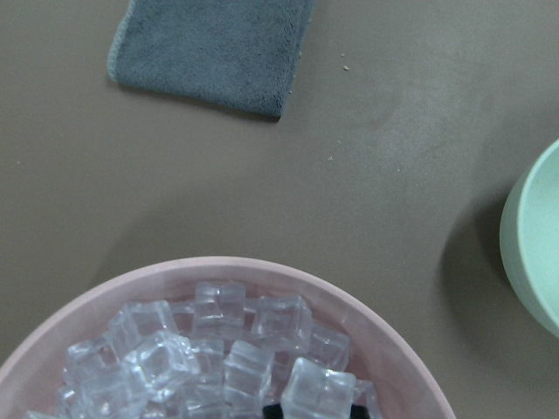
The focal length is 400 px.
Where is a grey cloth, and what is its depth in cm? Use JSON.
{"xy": [228, 52], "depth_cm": 27.7}
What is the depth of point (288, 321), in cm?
17.5
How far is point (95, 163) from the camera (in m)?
0.27
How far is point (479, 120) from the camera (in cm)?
28.2
